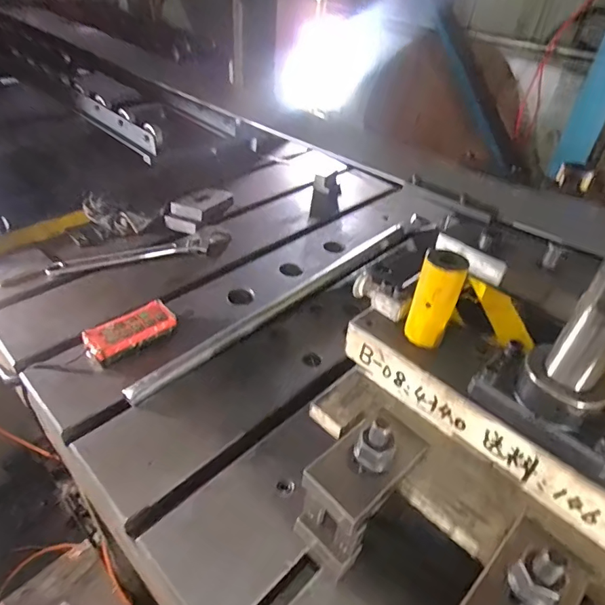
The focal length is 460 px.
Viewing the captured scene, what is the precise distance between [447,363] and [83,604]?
1.28 m

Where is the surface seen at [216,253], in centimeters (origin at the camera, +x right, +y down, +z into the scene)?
(-22.3, -12.7, 118.0)

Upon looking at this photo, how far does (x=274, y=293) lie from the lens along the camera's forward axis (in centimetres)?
113.5

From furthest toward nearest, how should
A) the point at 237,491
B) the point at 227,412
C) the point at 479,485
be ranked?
1. the point at 227,412
2. the point at 237,491
3. the point at 479,485

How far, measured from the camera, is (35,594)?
4.106ft

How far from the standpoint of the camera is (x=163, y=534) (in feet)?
2.10

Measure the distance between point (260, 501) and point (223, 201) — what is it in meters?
0.87

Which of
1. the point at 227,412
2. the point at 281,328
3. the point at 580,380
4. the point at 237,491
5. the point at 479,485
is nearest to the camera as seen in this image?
the point at 580,380

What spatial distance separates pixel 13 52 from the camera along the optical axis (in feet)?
4.53

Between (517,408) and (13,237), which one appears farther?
(13,237)

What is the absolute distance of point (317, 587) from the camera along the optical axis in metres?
0.59

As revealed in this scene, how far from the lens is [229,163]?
1323 millimetres

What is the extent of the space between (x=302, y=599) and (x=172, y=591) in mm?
188

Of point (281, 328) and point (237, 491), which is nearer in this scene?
point (237, 491)

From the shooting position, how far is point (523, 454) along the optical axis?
0.50 meters

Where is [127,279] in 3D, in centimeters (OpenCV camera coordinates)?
(-40.9, -5.3, 106.5)

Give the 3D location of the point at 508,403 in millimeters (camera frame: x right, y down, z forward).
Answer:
(223, 109, 496)

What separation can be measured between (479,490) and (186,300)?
70.6 centimetres

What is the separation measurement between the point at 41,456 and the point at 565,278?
2.01 meters

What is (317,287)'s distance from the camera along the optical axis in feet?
3.46

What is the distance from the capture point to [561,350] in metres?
0.46

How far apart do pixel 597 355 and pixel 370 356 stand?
26.3cm

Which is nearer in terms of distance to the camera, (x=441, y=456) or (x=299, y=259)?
(x=441, y=456)
